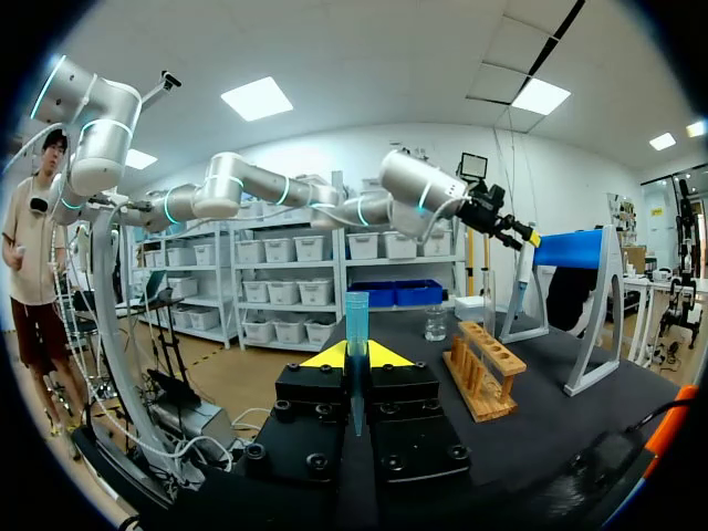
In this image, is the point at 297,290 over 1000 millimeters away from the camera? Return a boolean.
True
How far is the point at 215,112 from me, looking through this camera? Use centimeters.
Close to 185.9 centimeters.
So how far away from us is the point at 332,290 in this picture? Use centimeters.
228.0 centimeters or so.
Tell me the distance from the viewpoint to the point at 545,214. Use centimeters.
That's 231.8 centimeters.
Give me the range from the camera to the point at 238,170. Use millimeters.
Roughly 578 millimeters from the viewpoint.
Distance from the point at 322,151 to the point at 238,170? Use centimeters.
About 235.7 centimeters apart.
